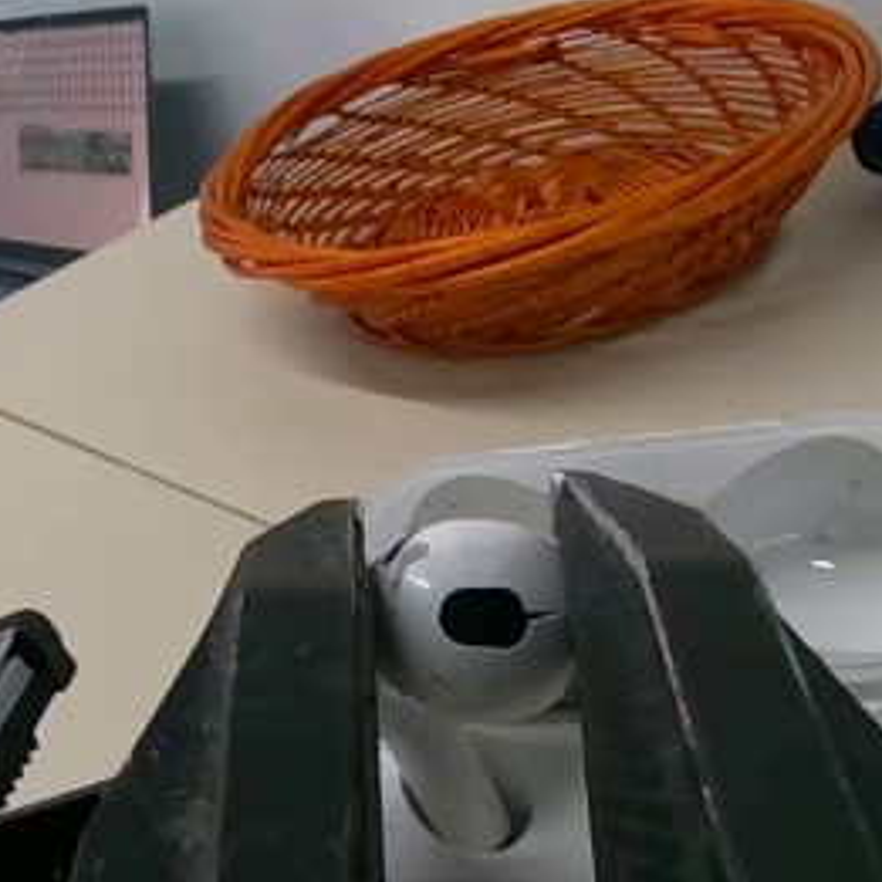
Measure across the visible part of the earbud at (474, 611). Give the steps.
Actual span ≈ 1.4 cm
Edges: (466, 518), (484, 720)
Span in pixels = √((484 − 466)² + (720 − 518)²) = 203 px
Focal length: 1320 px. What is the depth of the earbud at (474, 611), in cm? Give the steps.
Distance from the camera = focal length × actual span / span in pixels = 1320 × 1.4 / 203 = 9.1 cm
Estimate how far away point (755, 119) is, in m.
0.588
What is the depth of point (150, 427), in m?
0.546
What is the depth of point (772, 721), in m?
0.066
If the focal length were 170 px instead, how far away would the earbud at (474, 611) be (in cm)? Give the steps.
Distance from the camera = focal length × actual span / span in pixels = 170 × 1.4 / 203 = 1.2 cm
